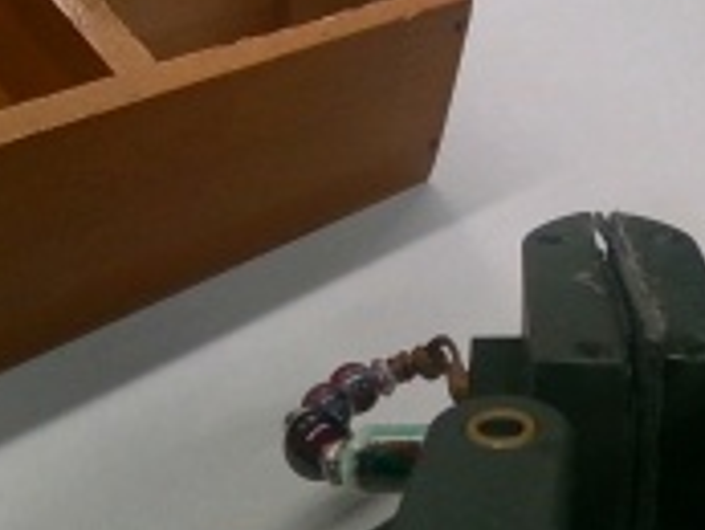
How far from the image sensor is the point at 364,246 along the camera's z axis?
19.4 centimetres

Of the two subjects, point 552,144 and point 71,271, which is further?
point 552,144

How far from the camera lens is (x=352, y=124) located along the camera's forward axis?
0.177 metres

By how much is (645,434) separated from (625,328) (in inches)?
0.45

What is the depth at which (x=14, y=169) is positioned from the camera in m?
0.138

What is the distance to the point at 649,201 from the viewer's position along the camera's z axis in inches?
8.28

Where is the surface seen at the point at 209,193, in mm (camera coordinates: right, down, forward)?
(-25, -13, 167)

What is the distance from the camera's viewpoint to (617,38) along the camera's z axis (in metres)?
0.256

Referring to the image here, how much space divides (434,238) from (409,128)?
25mm

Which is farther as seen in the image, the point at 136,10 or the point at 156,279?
the point at 136,10

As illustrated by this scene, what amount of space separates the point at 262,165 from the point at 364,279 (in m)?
0.034

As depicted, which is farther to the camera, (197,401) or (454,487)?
(197,401)

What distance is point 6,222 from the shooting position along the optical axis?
0.144 m

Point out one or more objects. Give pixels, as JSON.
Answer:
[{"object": "little beaded earring", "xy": [356, 401]}]

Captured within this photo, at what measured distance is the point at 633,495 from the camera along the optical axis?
83 mm

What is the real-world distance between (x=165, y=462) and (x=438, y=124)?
89mm

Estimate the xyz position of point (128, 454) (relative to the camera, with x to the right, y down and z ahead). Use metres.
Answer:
(-0.037, 0.032, 0.159)

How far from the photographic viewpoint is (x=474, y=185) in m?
0.209
